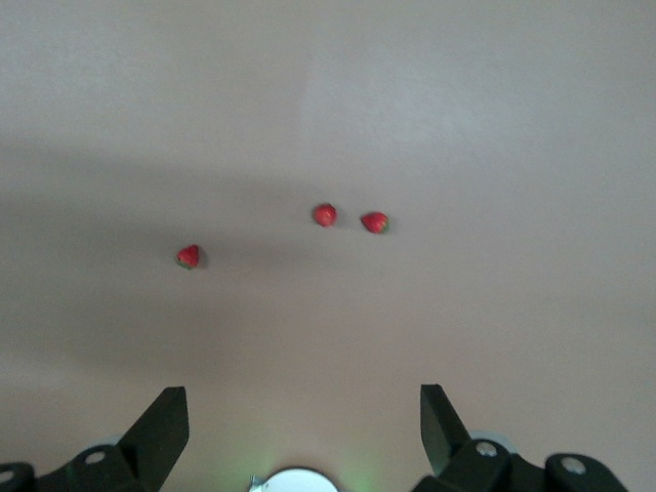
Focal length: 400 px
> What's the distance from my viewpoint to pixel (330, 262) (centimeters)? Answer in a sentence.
The distance from the camera to pixel (330, 262) comes out to 60.2 cm.
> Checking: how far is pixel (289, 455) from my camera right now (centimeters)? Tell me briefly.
From the lens, pixel (289, 455) is about 69.9 cm away.
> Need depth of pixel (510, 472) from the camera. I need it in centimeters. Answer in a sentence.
Relative to the camera, pixel (510, 472) sits at a depth of 9.8 cm.
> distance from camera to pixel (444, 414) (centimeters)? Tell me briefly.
The camera is separated from pixel (444, 414) by 12.3 cm.
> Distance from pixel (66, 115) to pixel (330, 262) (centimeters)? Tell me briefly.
Pixel (330, 262) and pixel (66, 115) are 43.4 cm apart.
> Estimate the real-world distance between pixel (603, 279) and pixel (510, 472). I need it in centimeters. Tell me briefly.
distance from pixel (603, 279) to pixel (510, 472) is roughly 61.3 cm
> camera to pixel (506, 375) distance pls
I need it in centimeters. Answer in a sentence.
The estimated depth of pixel (506, 375) from the camera is 64.0 cm.
